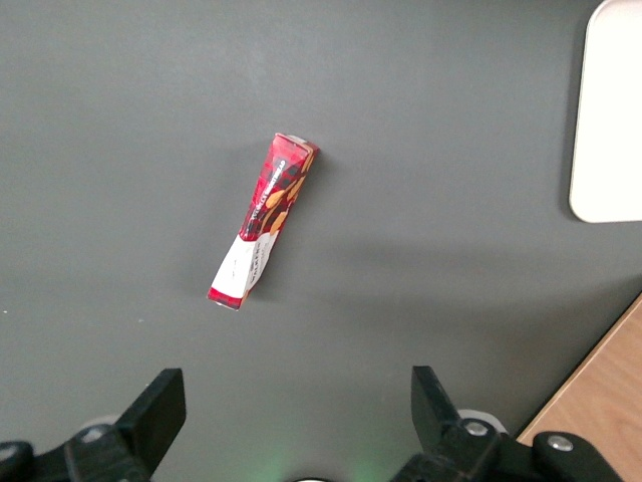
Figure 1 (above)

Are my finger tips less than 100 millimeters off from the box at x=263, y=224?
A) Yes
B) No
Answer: B
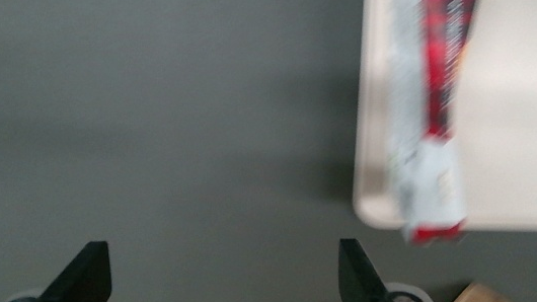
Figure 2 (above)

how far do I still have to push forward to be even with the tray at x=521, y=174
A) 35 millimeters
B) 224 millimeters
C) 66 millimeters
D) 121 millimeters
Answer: B
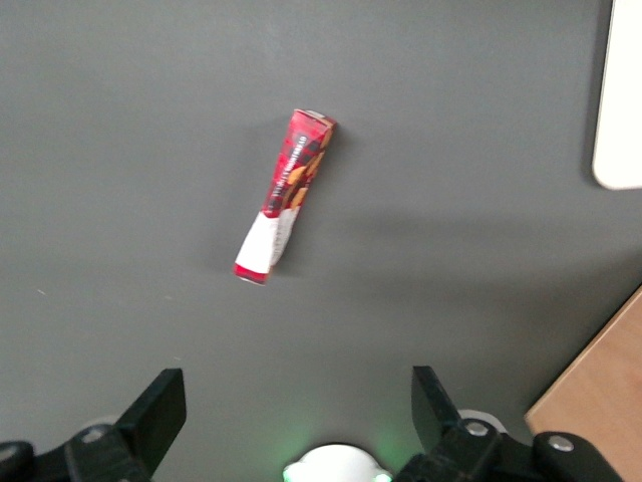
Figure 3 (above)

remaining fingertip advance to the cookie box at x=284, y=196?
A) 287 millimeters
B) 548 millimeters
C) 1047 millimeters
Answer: A
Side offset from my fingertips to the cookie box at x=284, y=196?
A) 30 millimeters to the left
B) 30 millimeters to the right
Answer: A
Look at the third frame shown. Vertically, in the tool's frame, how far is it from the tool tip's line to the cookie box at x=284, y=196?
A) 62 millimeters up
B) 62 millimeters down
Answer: A
